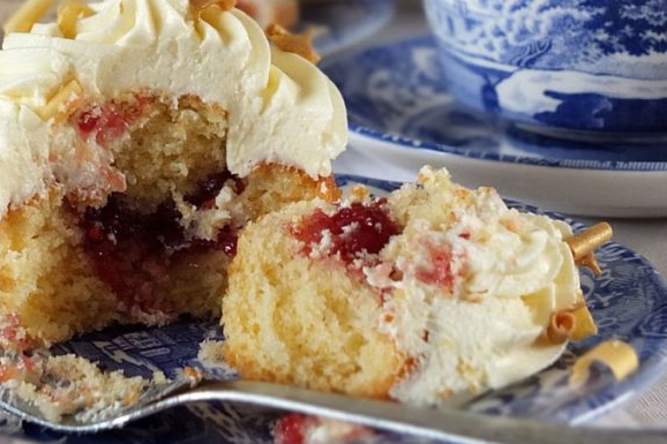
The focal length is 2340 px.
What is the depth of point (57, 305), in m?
0.47
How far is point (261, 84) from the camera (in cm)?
47.0
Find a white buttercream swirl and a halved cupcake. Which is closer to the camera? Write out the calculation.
White buttercream swirl: at (145, 65), depth ≈ 46.9 cm
Halved cupcake: at (404, 294), depth ≈ 42.1 cm
Depths: 42.1 < 46.9
Closer to the camera: halved cupcake
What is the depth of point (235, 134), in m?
0.47
